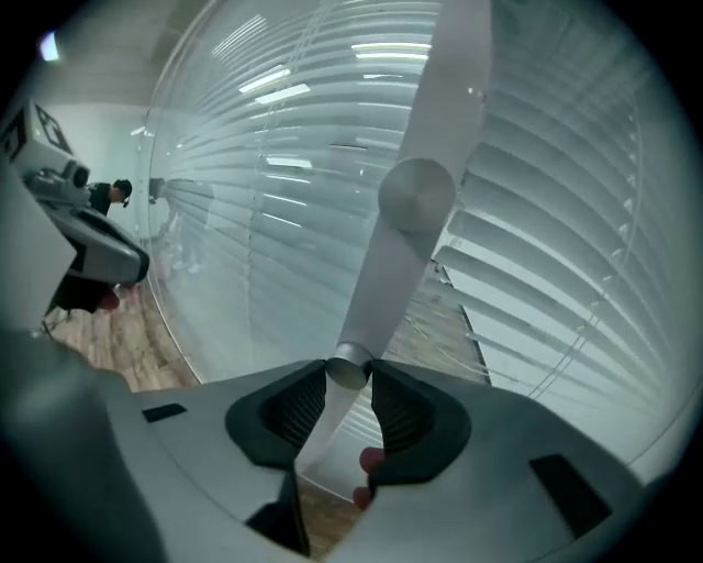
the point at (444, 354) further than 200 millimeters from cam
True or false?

False.

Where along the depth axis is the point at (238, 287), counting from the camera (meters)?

~0.215 meters.

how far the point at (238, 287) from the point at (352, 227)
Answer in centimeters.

~19.4 centimeters.

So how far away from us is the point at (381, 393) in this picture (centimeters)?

~8.6 centimeters.

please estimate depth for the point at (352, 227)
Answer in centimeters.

~12.5 centimeters.

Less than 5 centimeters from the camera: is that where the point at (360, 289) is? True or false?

False.

